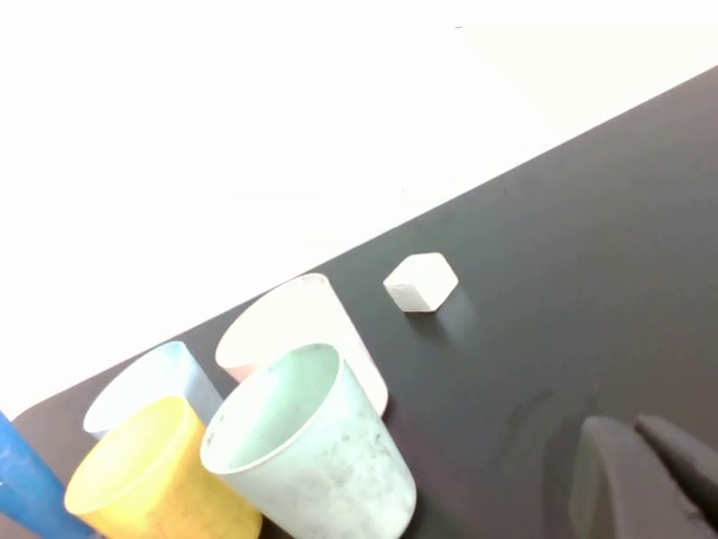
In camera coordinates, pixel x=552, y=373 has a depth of 12.4 in.
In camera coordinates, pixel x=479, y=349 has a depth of 14.1 in.
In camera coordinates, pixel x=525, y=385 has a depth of 12.5 in.
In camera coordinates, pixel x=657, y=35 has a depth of 19.0 in.
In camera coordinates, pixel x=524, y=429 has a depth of 11.7 in.
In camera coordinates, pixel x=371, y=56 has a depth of 20.8 in.
